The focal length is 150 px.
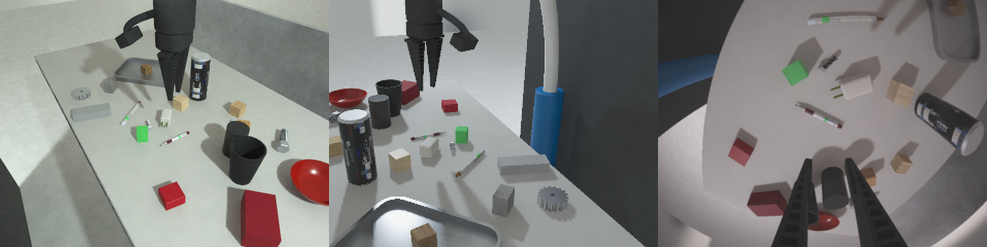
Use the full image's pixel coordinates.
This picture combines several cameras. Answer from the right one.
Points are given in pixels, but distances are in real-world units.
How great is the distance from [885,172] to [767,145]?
264 mm

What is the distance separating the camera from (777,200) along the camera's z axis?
11.85 inches

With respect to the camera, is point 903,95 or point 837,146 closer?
point 903,95

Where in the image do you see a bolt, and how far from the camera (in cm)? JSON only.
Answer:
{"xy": [827, 65], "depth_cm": 20.2}

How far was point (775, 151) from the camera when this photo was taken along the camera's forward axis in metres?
0.27

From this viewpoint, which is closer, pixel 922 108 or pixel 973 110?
pixel 922 108

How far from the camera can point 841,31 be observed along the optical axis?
0.19 m

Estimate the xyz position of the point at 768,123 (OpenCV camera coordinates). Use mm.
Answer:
(-93, 0, 248)

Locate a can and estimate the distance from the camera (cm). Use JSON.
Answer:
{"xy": [949, 123], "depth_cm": 15.4}

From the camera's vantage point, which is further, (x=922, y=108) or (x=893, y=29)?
(x=922, y=108)

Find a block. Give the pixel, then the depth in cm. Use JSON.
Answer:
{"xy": [795, 72], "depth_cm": 18.4}

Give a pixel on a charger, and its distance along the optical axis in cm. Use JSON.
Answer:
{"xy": [855, 85], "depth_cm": 19.8}

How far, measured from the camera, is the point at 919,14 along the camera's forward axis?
17.0cm

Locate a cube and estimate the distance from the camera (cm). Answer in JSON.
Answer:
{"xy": [900, 93], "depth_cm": 20.2}

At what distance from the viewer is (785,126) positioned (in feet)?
0.83

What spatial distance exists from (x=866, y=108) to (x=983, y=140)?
48.7cm

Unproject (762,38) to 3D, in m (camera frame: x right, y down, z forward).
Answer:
(-0.089, -0.126, 0.187)

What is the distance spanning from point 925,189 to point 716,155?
0.69m

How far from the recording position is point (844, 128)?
25.9cm

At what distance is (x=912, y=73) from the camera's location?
21.8cm

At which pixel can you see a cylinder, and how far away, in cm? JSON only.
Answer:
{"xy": [834, 188], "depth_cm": 24.4}

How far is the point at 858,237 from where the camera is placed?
6.436 ft

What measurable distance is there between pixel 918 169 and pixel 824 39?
0.36 metres
